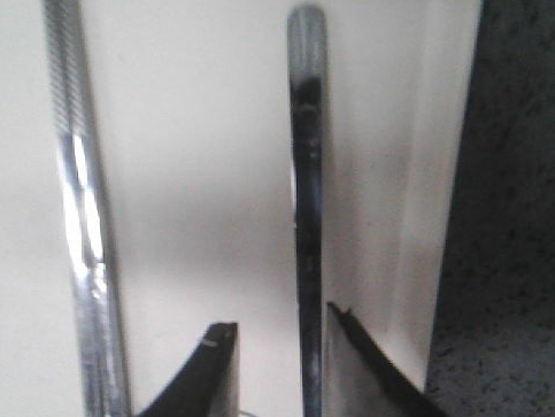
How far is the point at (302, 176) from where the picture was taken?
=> 15.1 centimeters.
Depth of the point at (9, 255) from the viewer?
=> 15.8 centimeters.
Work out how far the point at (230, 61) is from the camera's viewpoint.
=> 14.4 centimeters.
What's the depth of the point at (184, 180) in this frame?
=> 15.2 centimeters.
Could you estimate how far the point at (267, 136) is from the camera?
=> 14.9 centimeters.
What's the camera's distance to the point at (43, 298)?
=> 16.1 centimeters.
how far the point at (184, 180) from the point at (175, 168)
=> 0.4 centimeters.
